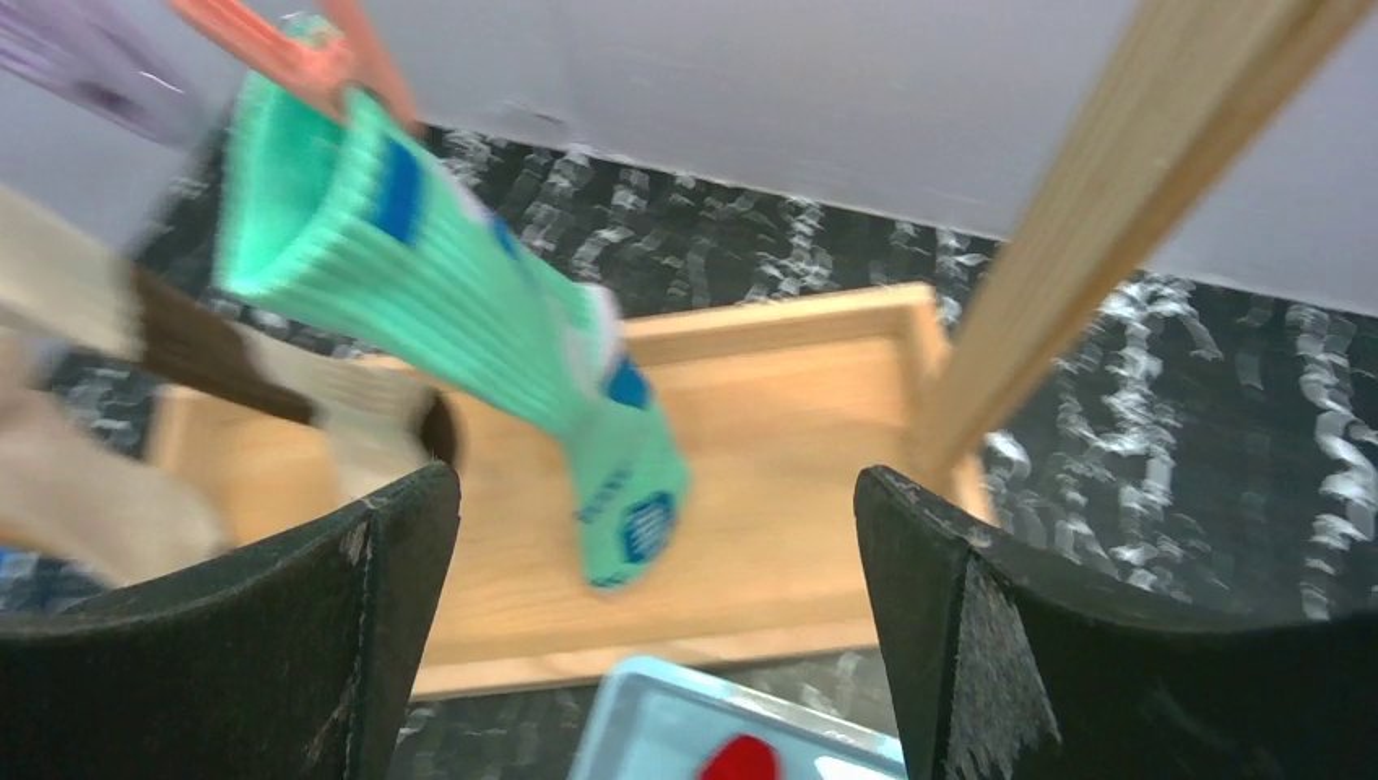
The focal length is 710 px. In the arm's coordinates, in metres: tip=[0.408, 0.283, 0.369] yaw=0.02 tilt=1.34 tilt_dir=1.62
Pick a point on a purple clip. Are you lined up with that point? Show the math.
Purple clip: pixel (73, 47)
Going straight down, the gripper lands at: (741, 653)
Gap right in the picture ~ -0.109 m
Gap up in the picture ~ 0.077 m
Picture right, in the arm's axes = (cos(yaw), sin(yaw)) = (cos(0.02), sin(0.02)) = (1.000, 0.020)
Picture up, in the arm's axes = (-sin(yaw), cos(yaw)) = (-0.020, 1.000)
Move = gap right * picture right + gap up * picture up = -0.109 * (1.000, 0.020) + 0.077 * (-0.020, 1.000) = (-0.111, 0.075) m
Target = tip + move = (0.408, 0.283) + (-0.111, 0.075) = (0.297, 0.358) m
Distance to move = sqrt((-0.111)**2 + 0.075**2) = 0.134 m
Lined up (within 0.02 m)? 0.134 >= 0.02, so no
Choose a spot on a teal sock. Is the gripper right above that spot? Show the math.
Teal sock: pixel (366, 251)
Going straight down, the gripper lands at: (741, 653)
Gap right in the picture ~ -0.069 m
Gap up in the picture ~ 0.058 m
Picture right, in the arm's axes = (cos(yaw), sin(yaw)) = (cos(0.02), sin(0.02)) = (1.000, 0.020)
Picture up, in the arm's axes = (-sin(yaw), cos(yaw)) = (-0.020, 1.000)
Move = gap right * picture right + gap up * picture up = -0.069 * (1.000, 0.020) + 0.058 * (-0.020, 1.000) = (-0.070, 0.057) m
Target = tip + move = (0.408, 0.283) + (-0.070, 0.057) = (0.338, 0.340) m
Distance to move = sqrt((-0.070)**2 + 0.057**2) = 0.090 m
Lined up (within 0.02 m)? 0.090 >= 0.02, so no
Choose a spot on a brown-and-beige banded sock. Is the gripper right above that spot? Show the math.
Brown-and-beige banded sock: pixel (78, 296)
Going straight down, the gripper lands at: (741, 653)
Gap right in the picture ~ -0.145 m
Gap up in the picture ~ 0.053 m
Picture right, in the arm's axes = (cos(yaw), sin(yaw)) = (cos(0.02), sin(0.02)) = (1.000, 0.020)
Picture up, in the arm's axes = (-sin(yaw), cos(yaw)) = (-0.020, 1.000)
Move = gap right * picture right + gap up * picture up = -0.145 * (1.000, 0.020) + 0.053 * (-0.020, 1.000) = (-0.146, 0.050) m
Target = tip + move = (0.408, 0.283) + (-0.146, 0.050) = (0.262, 0.333) m
Distance to move = sqrt((-0.146)**2 + 0.050**2) = 0.154 m
Lined up (within 0.02 m)? 0.154 >= 0.02, so no
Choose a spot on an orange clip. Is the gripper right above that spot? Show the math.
Orange clip: pixel (317, 69)
Going straight down, the gripper lands at: (741, 653)
Gap right in the picture ~ -0.071 m
Gap up in the picture ~ 0.088 m
Picture right, in the arm's axes = (cos(yaw), sin(yaw)) = (cos(0.02), sin(0.02)) = (1.000, 0.020)
Picture up, in the arm's axes = (-sin(yaw), cos(yaw)) = (-0.020, 1.000)
Move = gap right * picture right + gap up * picture up = -0.071 * (1.000, 0.020) + 0.088 * (-0.020, 1.000) = (-0.073, 0.087) m
Target = tip + move = (0.408, 0.283) + (-0.073, 0.087) = (0.335, 0.370) m
Distance to move = sqrt((-0.073)**2 + 0.087**2) = 0.114 m
Lined up (within 0.02 m)? 0.114 >= 0.02, so no
